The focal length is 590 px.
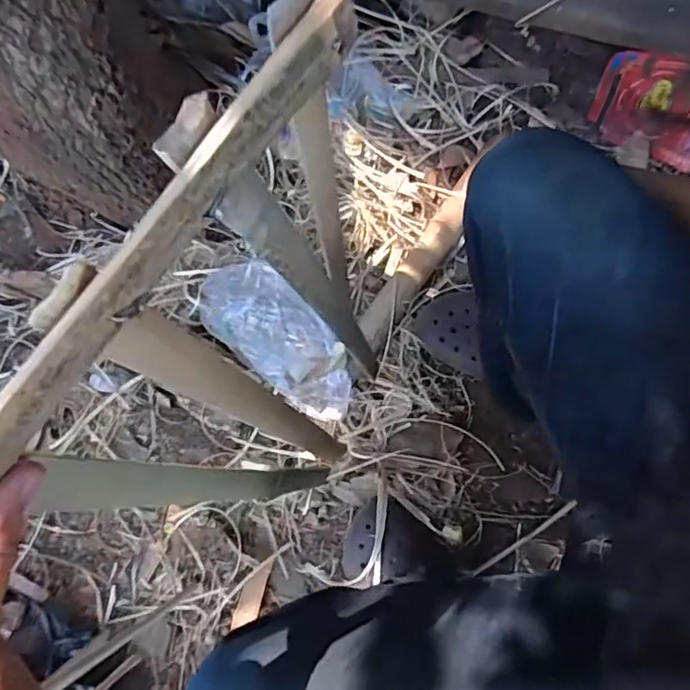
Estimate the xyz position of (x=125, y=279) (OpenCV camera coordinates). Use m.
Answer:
(-0.064, -0.019, 0.186)

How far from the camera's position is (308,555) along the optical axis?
2.622 feet

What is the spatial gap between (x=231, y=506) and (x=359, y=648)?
1.594 feet

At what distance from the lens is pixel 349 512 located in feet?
2.68

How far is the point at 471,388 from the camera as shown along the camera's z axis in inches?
32.81

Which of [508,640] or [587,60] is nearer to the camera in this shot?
[508,640]

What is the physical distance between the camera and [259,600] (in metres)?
0.78

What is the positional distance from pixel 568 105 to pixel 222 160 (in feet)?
2.81

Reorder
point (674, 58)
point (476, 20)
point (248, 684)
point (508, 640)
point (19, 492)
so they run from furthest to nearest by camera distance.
point (476, 20), point (674, 58), point (508, 640), point (248, 684), point (19, 492)

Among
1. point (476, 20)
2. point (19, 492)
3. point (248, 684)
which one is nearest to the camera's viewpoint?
point (19, 492)

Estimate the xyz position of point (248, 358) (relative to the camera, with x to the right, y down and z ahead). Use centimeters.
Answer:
(-12.5, 1.9, 81.9)

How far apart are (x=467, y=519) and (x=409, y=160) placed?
537mm

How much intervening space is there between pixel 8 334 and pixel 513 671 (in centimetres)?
83.0

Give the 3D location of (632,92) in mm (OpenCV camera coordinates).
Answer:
(427, -372, 830)

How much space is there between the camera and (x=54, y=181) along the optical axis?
79.9cm

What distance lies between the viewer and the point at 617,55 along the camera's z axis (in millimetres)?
819

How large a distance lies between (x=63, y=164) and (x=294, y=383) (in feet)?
1.25

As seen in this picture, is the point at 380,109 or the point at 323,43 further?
the point at 380,109

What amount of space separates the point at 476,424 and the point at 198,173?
684 mm

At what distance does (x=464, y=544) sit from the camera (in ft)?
2.54

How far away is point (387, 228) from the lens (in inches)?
34.05

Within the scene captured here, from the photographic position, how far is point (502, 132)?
89.6 centimetres

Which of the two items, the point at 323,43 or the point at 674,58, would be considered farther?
the point at 674,58
